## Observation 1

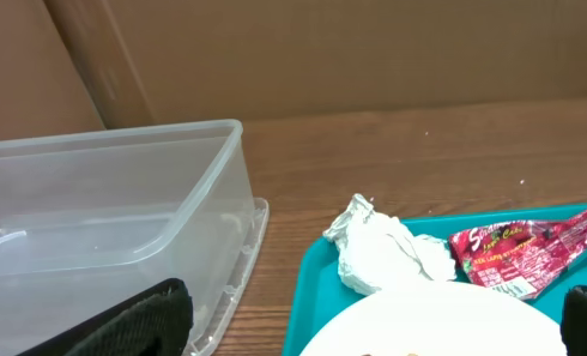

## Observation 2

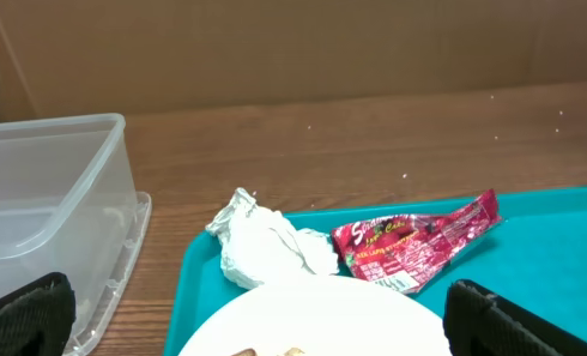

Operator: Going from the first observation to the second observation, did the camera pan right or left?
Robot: right
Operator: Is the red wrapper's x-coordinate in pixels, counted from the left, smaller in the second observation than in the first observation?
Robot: yes
